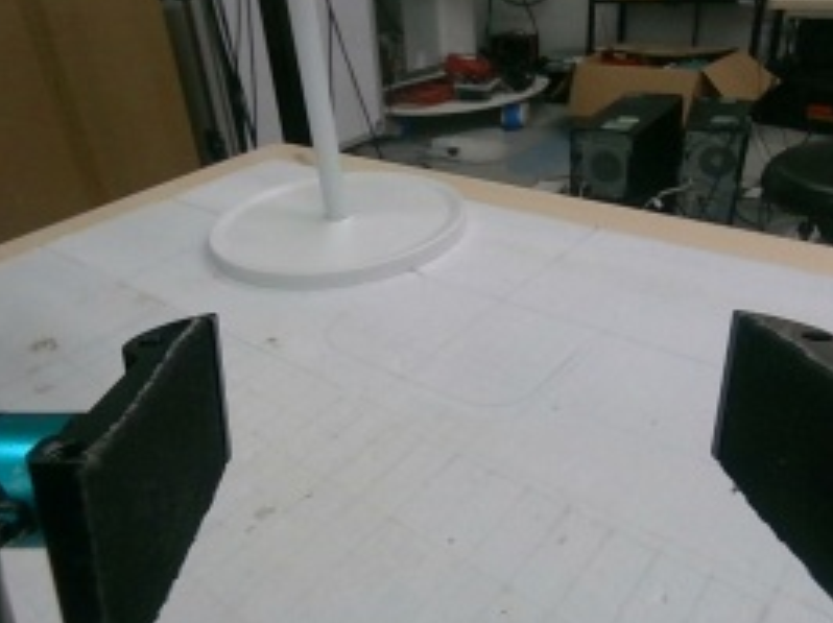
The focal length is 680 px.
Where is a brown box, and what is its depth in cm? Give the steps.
Location: (731, 73)
Endpoints: (573, 82), (770, 76)
Apparent size = √((770 − 573)² + (82 − 76)²) = 197 px
Physical size ≈ 78.0 cm
Depth = focal length × physical size / apparent size = 680 × 78.0 / 197 = 269.2 cm
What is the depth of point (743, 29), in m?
3.22
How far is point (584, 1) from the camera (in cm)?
330.6
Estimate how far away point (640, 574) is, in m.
0.26
